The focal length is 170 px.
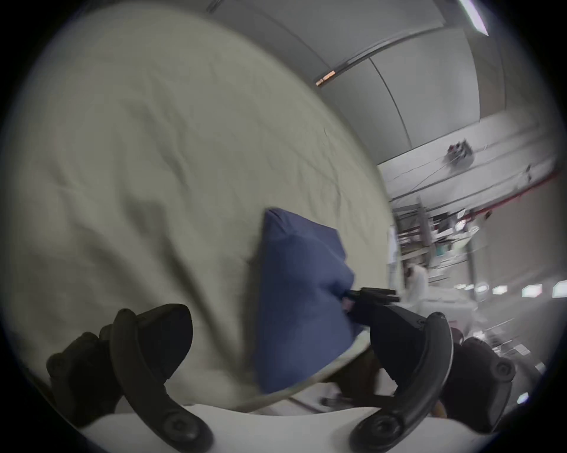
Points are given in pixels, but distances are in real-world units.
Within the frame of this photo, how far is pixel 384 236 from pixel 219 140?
0.62 meters

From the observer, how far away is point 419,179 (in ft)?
5.92

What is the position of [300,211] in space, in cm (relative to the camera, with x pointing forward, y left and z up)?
(20.7, -2.1, 2.0)

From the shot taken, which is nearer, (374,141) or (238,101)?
(238,101)

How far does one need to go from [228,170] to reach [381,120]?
66.04 inches

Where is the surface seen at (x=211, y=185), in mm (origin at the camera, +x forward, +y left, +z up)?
(129, 60, 35)

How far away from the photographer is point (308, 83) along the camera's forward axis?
450 millimetres

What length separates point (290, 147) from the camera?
226 millimetres

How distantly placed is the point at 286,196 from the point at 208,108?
0.441ft

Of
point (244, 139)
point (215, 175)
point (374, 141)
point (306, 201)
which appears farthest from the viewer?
point (374, 141)

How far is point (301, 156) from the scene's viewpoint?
0.791 ft

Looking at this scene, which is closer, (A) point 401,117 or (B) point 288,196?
(B) point 288,196

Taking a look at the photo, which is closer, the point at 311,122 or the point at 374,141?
the point at 311,122

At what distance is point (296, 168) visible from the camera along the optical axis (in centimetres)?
22.3

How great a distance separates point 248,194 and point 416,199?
2507mm

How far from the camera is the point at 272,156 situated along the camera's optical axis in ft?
0.63

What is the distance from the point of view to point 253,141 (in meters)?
0.17

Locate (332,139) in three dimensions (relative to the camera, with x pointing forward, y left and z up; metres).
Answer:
(0.376, -0.123, 0.222)

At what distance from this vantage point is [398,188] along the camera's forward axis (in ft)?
6.72

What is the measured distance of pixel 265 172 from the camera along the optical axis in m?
0.18

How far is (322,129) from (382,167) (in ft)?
8.53

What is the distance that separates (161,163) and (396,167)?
288.7 centimetres

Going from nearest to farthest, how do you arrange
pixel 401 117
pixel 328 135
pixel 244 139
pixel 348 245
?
1. pixel 244 139
2. pixel 348 245
3. pixel 328 135
4. pixel 401 117
